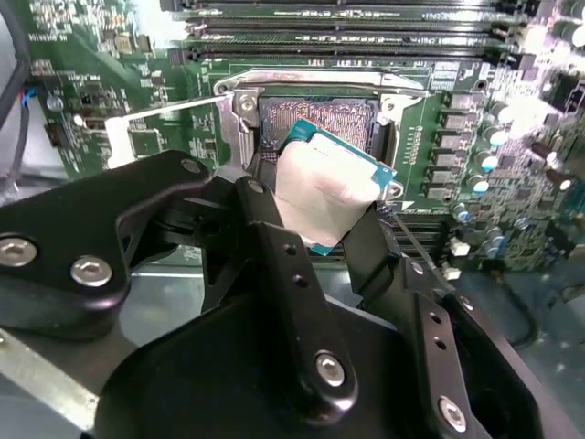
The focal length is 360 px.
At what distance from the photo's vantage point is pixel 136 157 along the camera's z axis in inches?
7.95

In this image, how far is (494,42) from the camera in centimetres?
16.0

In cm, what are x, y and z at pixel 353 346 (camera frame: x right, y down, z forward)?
(1.3, 2.8, 7.8)

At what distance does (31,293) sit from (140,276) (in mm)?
202

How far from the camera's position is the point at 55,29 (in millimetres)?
165

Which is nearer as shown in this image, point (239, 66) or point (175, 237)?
point (175, 237)

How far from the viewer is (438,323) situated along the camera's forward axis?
90 mm

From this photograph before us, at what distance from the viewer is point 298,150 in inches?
5.42

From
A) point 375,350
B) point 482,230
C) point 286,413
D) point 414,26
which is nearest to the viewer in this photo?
point 286,413

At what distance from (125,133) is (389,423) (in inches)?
5.54

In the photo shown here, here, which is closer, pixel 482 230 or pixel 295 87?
pixel 295 87

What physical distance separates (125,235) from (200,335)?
3.1 centimetres

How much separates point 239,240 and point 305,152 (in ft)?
0.18

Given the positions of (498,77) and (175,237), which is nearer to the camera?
(175,237)

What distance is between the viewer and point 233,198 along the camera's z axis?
0.356ft

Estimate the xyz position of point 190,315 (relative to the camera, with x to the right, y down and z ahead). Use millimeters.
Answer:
(-60, 59, 218)

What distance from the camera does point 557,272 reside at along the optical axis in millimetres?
233

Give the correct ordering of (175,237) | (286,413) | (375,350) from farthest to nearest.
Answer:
(175,237), (375,350), (286,413)

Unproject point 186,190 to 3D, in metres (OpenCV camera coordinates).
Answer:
(-0.028, -0.007, 0.098)

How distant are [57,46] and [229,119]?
0.09 meters

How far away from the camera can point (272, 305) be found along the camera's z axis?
0.07 m

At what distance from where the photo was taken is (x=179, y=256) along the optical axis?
244 mm

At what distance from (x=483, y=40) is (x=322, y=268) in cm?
15.6
